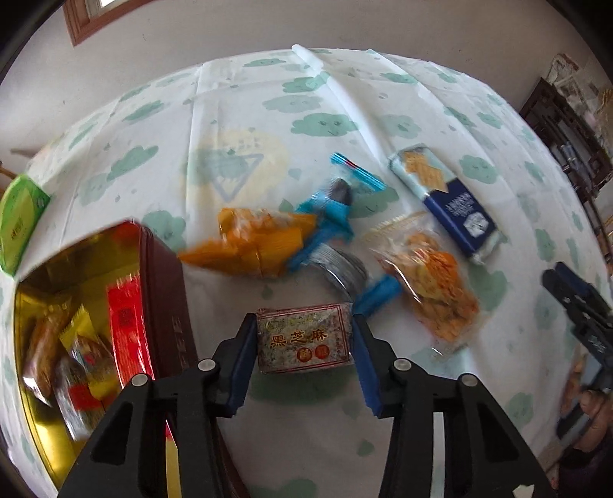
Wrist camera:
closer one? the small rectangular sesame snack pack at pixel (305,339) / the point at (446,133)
The small rectangular sesame snack pack at pixel (305,339)
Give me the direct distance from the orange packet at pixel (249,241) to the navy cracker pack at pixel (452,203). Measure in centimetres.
15.7 centimeters
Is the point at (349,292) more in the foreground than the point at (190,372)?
No
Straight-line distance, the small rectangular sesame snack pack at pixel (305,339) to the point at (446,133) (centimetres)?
28.6 centimeters
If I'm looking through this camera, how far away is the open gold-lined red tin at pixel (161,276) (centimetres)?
11.2 centimeters
